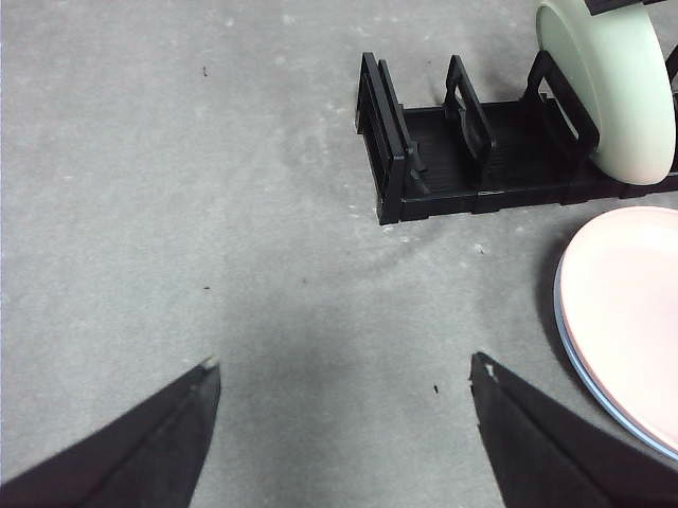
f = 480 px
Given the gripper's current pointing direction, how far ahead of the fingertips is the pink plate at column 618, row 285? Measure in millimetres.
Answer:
235 millimetres or so.
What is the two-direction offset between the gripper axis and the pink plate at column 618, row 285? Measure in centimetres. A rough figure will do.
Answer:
Move 21 centimetres right and 8 centimetres down.
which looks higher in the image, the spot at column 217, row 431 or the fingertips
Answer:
The fingertips are higher in the image.
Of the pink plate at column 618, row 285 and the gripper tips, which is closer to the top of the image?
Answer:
The pink plate at column 618, row 285 is closer to the top edge than the gripper tips.
